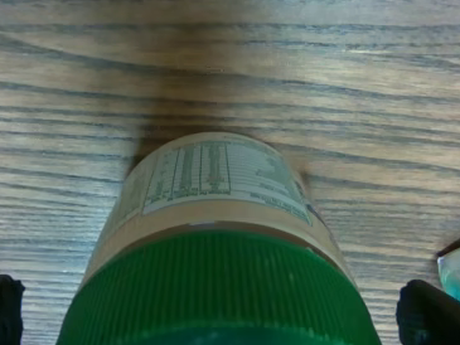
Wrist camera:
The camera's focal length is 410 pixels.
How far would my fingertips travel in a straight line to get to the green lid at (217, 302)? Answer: approximately 3.3 cm
